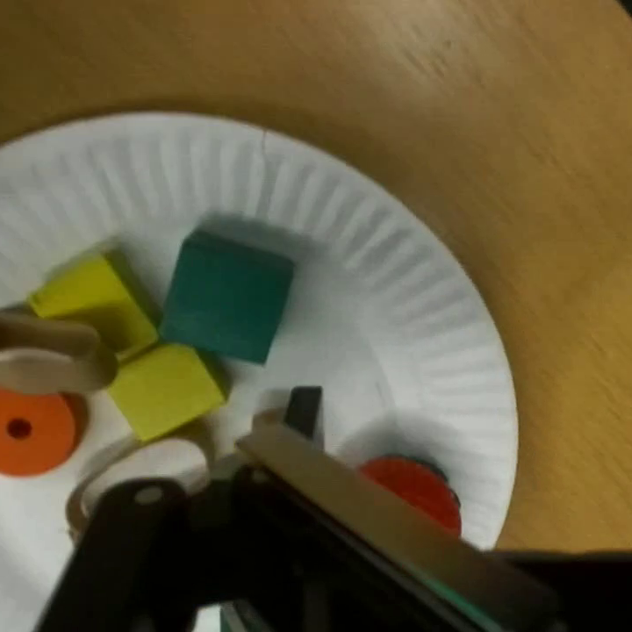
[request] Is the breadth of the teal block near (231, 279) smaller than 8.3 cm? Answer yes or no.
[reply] yes
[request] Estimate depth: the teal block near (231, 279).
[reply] I'd estimate 19.2 cm.
